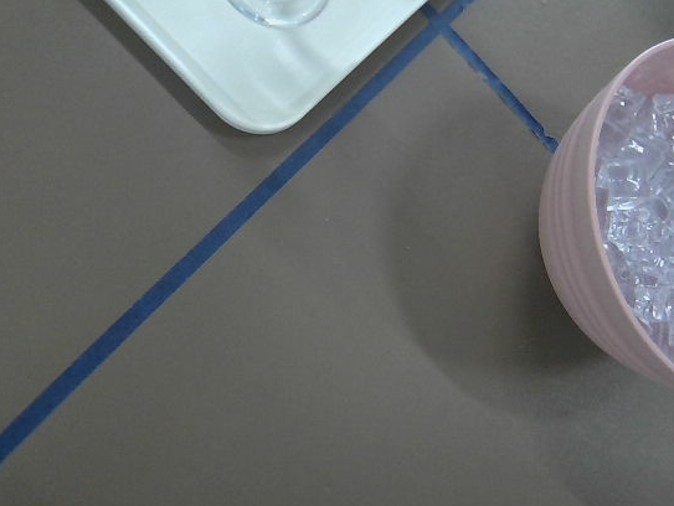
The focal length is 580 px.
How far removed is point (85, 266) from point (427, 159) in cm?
20.2

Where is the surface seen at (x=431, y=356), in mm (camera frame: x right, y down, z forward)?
(53, 58, 324)

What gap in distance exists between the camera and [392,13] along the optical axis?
36.4 cm

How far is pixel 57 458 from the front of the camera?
0.267 metres

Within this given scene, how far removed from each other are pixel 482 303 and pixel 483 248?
3.3cm

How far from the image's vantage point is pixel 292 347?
305 mm

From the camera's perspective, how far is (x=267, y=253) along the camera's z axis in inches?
12.31

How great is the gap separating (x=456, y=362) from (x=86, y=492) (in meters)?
0.199

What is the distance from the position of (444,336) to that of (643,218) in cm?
12.7

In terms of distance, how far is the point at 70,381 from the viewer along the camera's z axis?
27.5 centimetres

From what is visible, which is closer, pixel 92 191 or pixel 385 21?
pixel 92 191

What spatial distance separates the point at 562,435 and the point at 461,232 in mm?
131

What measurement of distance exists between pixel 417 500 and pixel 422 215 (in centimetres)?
15.7

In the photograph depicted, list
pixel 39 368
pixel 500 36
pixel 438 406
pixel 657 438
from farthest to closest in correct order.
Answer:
pixel 500 36, pixel 657 438, pixel 438 406, pixel 39 368

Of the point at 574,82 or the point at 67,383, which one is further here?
the point at 574,82

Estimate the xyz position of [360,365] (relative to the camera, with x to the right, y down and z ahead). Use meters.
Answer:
(0.013, 0.061, 0.313)

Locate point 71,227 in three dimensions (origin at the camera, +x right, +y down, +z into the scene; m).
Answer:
(-0.134, -0.013, 0.290)

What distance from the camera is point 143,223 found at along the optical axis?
0.300m

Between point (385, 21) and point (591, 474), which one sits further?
point (385, 21)

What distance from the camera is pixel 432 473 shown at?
310 millimetres

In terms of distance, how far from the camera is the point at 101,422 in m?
0.274

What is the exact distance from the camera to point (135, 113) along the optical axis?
0.311 m

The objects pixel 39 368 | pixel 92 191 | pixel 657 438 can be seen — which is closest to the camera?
pixel 39 368
